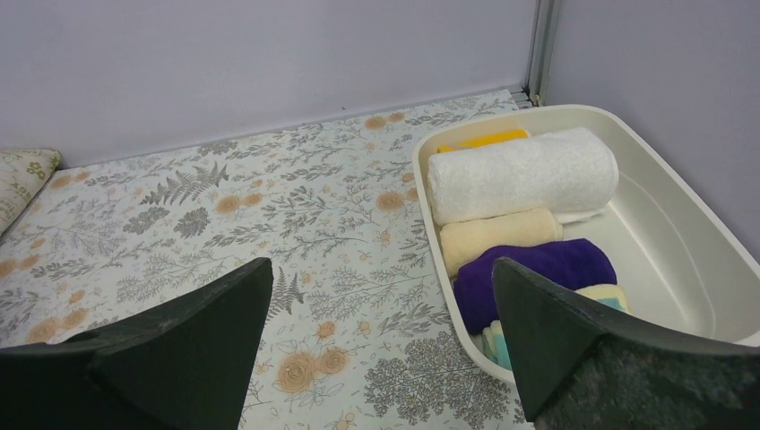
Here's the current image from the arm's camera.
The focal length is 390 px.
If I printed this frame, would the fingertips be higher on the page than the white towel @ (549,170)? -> no
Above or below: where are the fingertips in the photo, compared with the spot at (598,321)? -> above
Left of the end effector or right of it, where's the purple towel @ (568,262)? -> right
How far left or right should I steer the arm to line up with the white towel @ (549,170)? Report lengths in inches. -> right 7.4
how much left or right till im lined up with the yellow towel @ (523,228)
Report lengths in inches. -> right 6.1
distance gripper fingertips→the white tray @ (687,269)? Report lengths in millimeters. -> 409
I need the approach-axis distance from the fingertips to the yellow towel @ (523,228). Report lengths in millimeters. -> 185
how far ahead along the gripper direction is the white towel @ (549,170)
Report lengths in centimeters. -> 24.1
